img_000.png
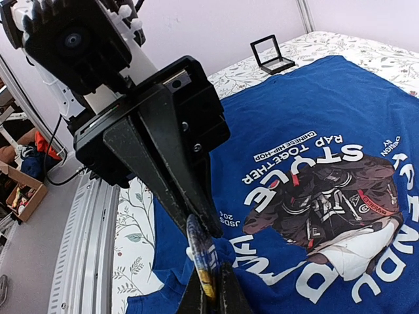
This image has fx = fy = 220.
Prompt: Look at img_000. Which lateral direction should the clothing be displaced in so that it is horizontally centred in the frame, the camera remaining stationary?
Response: left

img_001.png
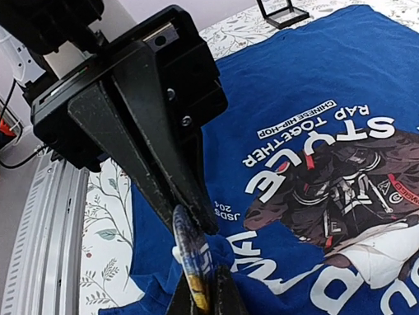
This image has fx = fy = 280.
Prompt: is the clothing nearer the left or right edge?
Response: right

